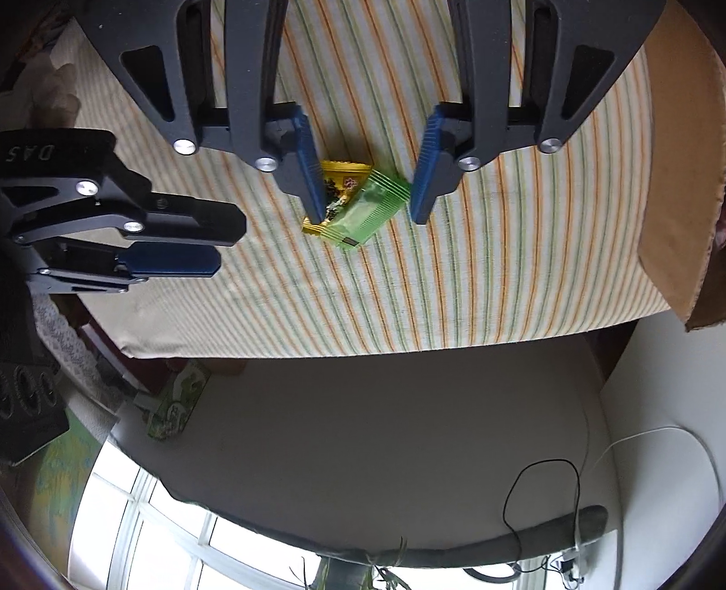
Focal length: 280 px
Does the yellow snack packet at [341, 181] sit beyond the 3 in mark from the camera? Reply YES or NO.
YES.

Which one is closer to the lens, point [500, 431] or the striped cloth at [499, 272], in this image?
The striped cloth at [499, 272].

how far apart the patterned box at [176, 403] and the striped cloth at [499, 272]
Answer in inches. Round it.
35 in.

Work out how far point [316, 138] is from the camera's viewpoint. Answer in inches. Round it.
5 in.

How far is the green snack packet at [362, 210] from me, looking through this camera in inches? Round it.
5 in.

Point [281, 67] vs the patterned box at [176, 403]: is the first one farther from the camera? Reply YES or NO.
NO.

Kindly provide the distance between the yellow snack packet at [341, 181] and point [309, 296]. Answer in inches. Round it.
3 in.

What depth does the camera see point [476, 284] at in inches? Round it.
6 in.

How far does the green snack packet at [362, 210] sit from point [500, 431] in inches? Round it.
20 in.

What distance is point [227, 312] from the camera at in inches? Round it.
8 in.

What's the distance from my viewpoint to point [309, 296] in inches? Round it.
7 in.

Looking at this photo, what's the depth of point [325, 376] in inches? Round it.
27 in.

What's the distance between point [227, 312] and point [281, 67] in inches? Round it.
7 in.

